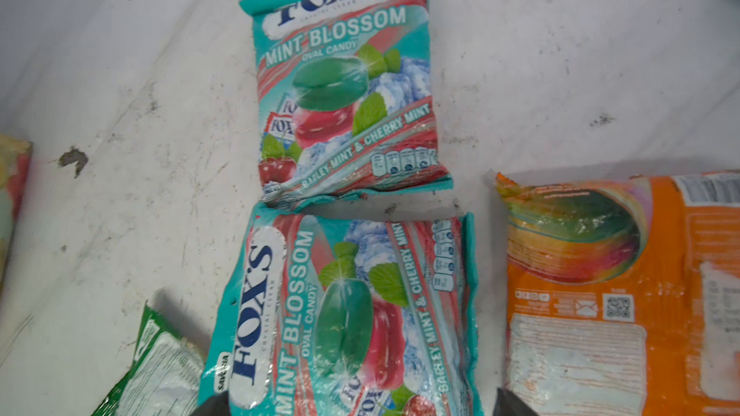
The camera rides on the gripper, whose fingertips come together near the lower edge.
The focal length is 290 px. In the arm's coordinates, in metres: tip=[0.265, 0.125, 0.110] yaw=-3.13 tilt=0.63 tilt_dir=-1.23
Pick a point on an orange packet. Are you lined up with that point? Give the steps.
Orange packet: pixel (646, 325)
Spot straight below the gripper: (385, 360)
Gap right in the picture ~ 0.121 m
Gap up in the picture ~ 0.020 m
Picture right, in the arm's axes = (cos(yaw), sin(yaw)) = (cos(-3.13), sin(-3.13)) = (-1.000, -0.012)
Picture up, in the arm's axes = (-sin(yaw), cos(yaw)) = (0.012, -1.000)
Move = gap right * picture right + gap up * picture up = 0.121 * (-1.000, -0.012) + 0.020 * (0.012, -1.000) = (-0.121, -0.021) m
Goal = tip + move = (0.265, 0.125) + (-0.121, -0.021) = (0.144, 0.104) m
Length of the move = sqrt((-0.121)**2 + (-0.021)**2) = 0.123 m
Lined up (within 0.02 m)? 0.123 >= 0.02, so no
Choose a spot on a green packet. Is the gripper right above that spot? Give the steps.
Green packet: pixel (138, 403)
Spot straight below the gripper: (385, 360)
Gap right in the picture ~ -0.161 m
Gap up in the picture ~ -0.035 m
Picture right, in the arm's axes = (cos(yaw), sin(yaw)) = (cos(-3.13), sin(-3.13)) = (-1.000, -0.012)
Picture up, in the arm's axes = (-sin(yaw), cos(yaw)) = (0.012, -1.000)
Move = gap right * picture right + gap up * picture up = -0.161 * (-1.000, -0.012) + (-0.035) * (0.012, -1.000) = (0.161, 0.037) m
Goal = tip + move = (0.265, 0.125) + (0.161, 0.037) = (0.426, 0.162) m
Length of the move = sqrt(0.161**2 + 0.037**2) = 0.165 m
Lined up (within 0.02 m)? 0.165 >= 0.02, so no
